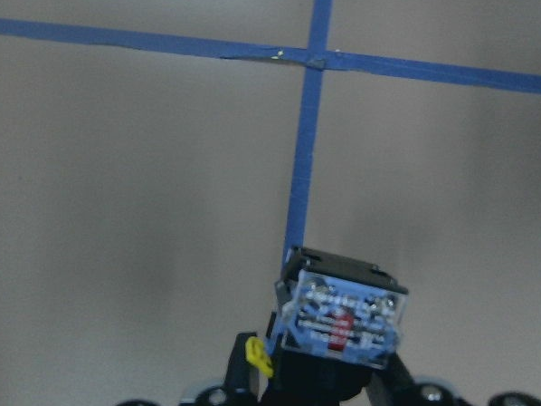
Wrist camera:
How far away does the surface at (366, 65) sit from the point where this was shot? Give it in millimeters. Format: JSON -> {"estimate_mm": 227}
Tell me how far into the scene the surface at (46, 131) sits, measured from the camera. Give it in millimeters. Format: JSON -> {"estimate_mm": 232}
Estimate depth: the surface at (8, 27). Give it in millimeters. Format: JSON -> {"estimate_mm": 233}
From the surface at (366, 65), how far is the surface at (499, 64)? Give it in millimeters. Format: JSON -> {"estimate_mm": 72}
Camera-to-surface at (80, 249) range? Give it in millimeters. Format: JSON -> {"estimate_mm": 229}
